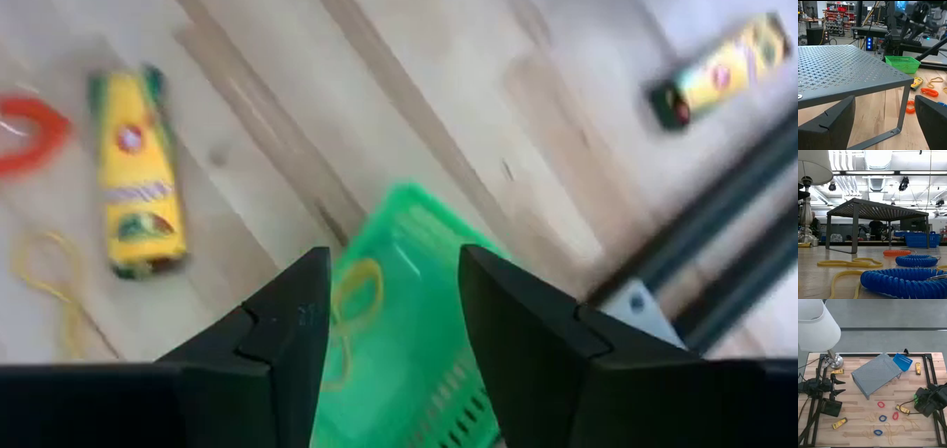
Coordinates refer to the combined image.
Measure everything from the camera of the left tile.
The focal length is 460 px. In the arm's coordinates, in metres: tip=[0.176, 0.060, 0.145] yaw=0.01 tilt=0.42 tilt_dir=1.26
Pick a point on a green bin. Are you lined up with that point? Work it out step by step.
Green bin: at (405, 344)
Spot straight below the gripper: (352, 243)
Offset right in the picture ≈ 0.035 m
Offset up in the picture ≈ -0.062 m
Picture right, in the arm's axes = (cos(yaw), sin(yaw)) = (cos(0.01), sin(0.01)) = (1.000, 0.010)
Picture up, in the arm's axes = (-sin(yaw), cos(yaw)) = (-0.010, 1.000)
Move = offset right × picture right + offset up × picture up = 0.035 × (1.000, 0.010) + (-0.062) × (-0.010, 1.000) = (0.036, -0.062) m
Goal = tip + move = (0.176, 0.060) + (0.036, -0.062) = (0.212, -0.002) m
Length of the move = √(0.036² + (-0.062)²) = 0.072 m
Lined up (within 0.02 m)? 0.072 ≥ 0.02, so no
